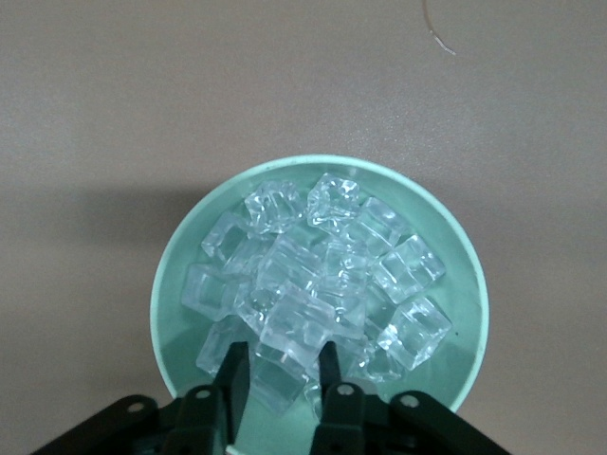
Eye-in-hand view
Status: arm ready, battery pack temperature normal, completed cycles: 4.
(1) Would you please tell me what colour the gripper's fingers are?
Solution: The gripper's fingers are black.
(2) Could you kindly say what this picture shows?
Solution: The picture shows a gripper above a rounded container holding a pile of transparent cubes.
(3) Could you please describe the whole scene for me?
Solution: A round, pale green bowl filled with clear, ice-like cubes sits on a plain greyish-brown surface. The black fingers of a gripper reach in from the bottom edge, over the near side of the bowl. A thin, curved strand is visible near the top of the view.
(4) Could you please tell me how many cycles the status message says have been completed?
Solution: The status message says 4 cycles have been completed.
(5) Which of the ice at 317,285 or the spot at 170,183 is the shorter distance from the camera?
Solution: Pretty sure it's the ice at 317,285.
